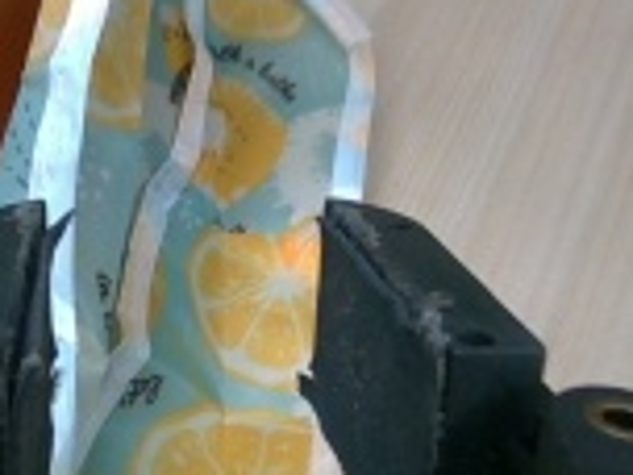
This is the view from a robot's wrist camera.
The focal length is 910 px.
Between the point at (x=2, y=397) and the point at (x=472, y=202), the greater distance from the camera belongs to the point at (x=472, y=202).
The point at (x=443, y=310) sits 3.3 inches from the camera.
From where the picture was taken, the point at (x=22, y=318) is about 3.1 inches away.
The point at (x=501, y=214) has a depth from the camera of 10.8 inches.
